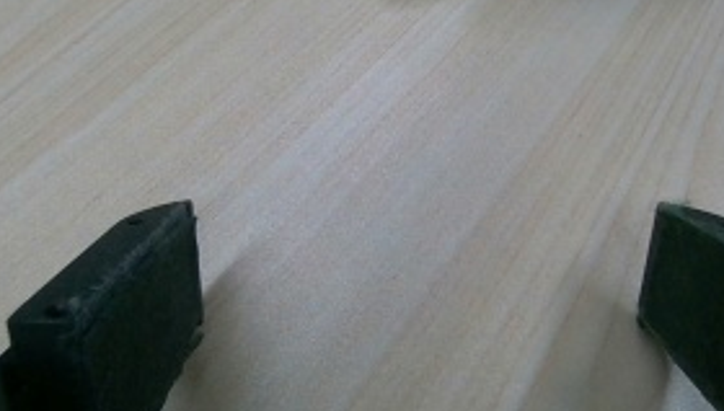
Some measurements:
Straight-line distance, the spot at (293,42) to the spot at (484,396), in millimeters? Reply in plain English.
Straight-line distance, the spot at (293,42) to the spot at (484,396): 90 mm.
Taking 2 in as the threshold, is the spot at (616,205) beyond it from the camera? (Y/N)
Y
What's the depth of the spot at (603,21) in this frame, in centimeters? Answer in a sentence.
The spot at (603,21) has a depth from the camera of 13.6 cm.
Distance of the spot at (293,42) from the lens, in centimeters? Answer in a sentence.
From the viewpoint of this photo, the spot at (293,42) is 13.4 cm away.
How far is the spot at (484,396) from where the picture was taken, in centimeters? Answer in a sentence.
The spot at (484,396) lies at roughly 9.7 cm from the camera.
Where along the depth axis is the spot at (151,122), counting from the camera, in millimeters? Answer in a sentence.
The spot at (151,122) is at a depth of 124 mm.
